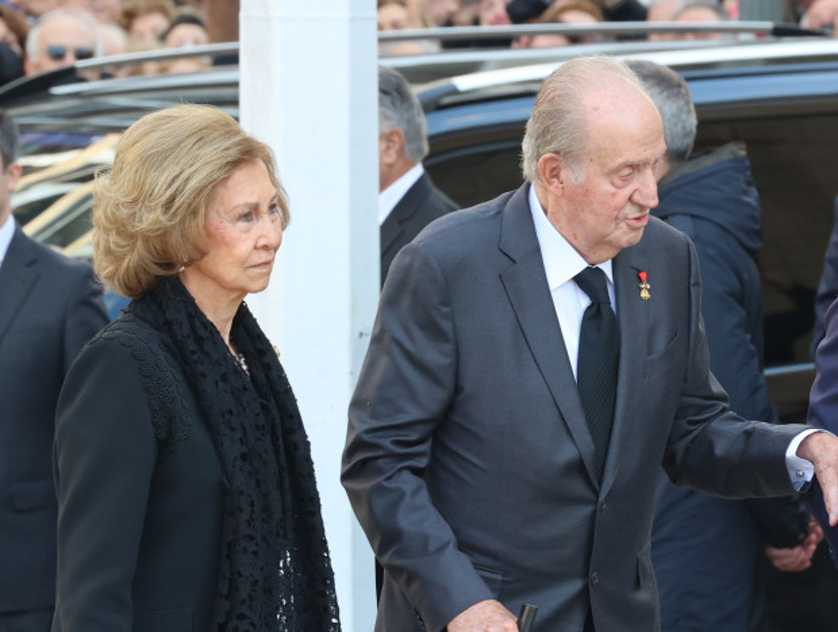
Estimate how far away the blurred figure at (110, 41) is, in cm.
2201.6
